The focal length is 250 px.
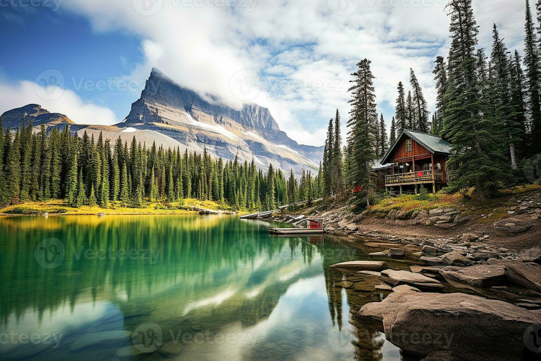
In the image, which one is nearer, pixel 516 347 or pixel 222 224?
pixel 516 347

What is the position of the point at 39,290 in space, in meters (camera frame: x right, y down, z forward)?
(-12.35, 5.90, 13.12)

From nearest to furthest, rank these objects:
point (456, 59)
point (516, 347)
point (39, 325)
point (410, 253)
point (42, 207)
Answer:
point (516, 347), point (39, 325), point (410, 253), point (456, 59), point (42, 207)

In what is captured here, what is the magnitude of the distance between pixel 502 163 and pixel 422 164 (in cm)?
1453

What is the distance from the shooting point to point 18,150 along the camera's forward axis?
72.8 metres

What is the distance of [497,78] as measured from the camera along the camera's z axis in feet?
118

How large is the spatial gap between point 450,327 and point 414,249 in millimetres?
15489

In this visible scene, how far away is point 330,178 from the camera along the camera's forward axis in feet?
190

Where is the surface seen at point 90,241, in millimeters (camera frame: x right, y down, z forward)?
(-21135, 7204, 28828)

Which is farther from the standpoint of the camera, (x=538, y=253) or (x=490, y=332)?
(x=538, y=253)

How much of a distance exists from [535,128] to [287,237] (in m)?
35.6

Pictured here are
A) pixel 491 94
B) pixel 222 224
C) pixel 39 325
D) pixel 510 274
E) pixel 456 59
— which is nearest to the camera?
pixel 39 325

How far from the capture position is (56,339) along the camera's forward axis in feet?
27.9

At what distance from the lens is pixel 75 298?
1220 centimetres

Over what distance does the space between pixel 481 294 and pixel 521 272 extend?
2.68 meters

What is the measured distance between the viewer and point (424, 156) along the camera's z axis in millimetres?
33125

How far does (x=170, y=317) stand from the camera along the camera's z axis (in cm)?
1006

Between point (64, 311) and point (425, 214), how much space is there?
28.0 metres

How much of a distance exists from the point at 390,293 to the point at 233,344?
702 centimetres

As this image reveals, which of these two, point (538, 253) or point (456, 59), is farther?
point (456, 59)

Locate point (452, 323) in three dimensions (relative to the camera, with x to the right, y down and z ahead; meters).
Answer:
(5.07, 3.99, 6.85)

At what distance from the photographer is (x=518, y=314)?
693 cm

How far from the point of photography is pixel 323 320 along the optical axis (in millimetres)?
9852
